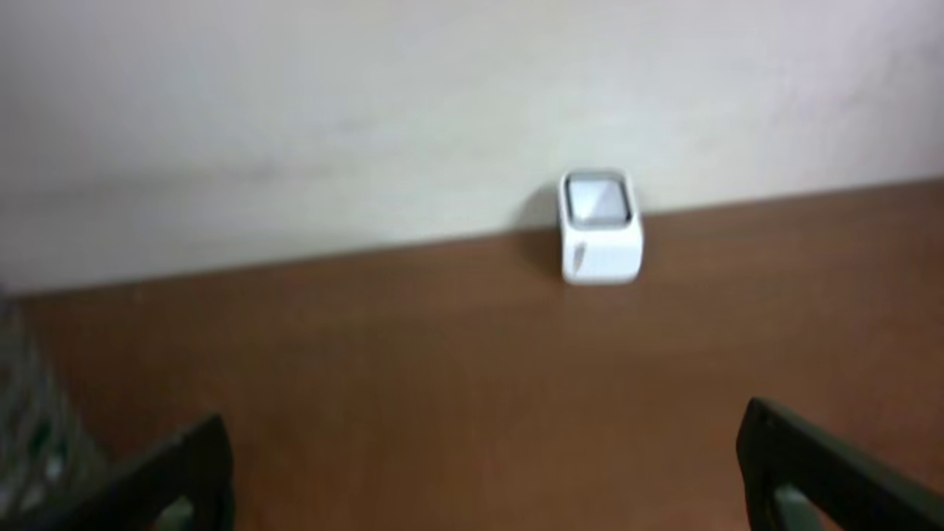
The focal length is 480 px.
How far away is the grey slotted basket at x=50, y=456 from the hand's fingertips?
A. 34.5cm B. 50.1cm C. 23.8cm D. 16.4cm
A. 34.5cm
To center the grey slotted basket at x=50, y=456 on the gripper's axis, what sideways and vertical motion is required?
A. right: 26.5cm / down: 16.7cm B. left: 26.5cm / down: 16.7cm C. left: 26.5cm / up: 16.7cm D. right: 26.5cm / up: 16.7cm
B. left: 26.5cm / down: 16.7cm
